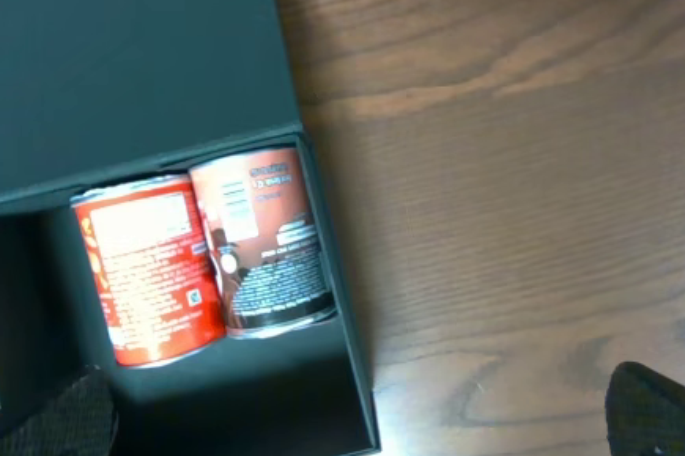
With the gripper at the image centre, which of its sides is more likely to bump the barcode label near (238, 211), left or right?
Left.

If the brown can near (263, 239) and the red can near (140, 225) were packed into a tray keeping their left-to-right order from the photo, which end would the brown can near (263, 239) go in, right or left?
Right.

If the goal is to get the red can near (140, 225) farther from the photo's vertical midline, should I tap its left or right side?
Right.

